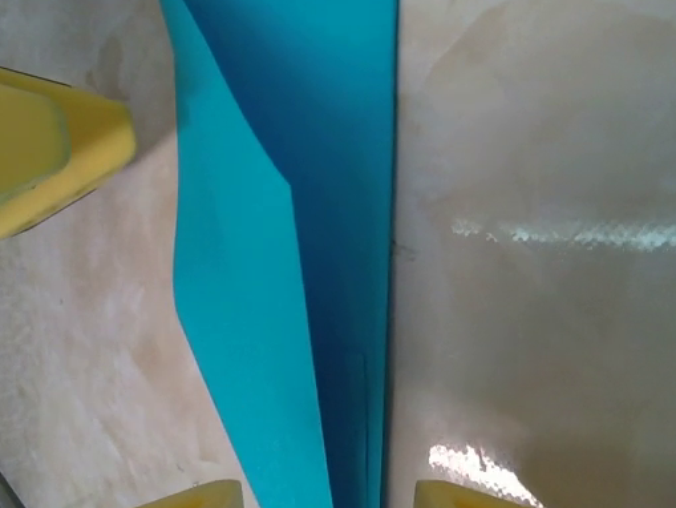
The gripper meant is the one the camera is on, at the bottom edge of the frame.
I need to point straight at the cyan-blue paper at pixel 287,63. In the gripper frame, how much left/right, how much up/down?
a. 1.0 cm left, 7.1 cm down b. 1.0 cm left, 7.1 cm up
b. 1.0 cm left, 7.1 cm up
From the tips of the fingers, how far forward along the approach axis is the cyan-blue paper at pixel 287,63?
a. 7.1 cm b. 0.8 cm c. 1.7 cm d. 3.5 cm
a. 7.1 cm
